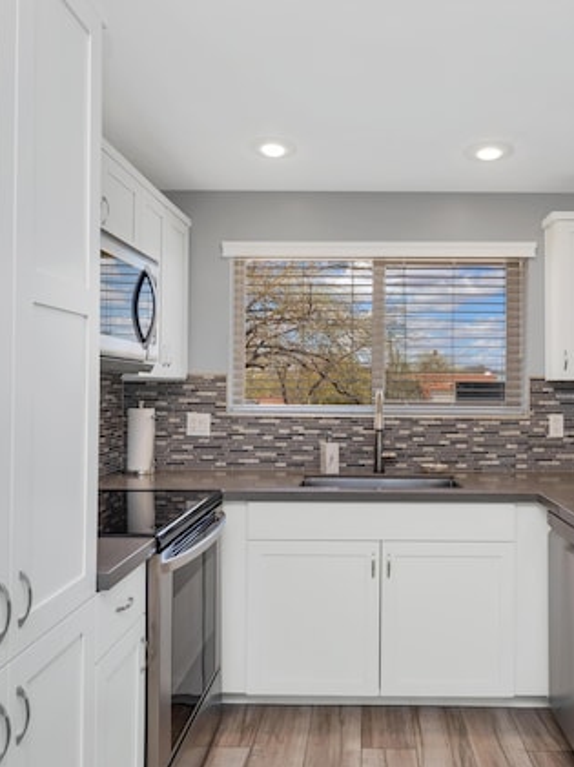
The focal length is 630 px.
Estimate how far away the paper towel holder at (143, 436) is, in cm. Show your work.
Edges: (141, 405), (140, 475)
Real size ≈ 33.7 cm
Apparent size = √((141 − 140)² + (475 − 405)²) = 70 px
Distance = focal length × real size ÷ apparent size = 630 × 33.7 ÷ 70 = 303.3 cm
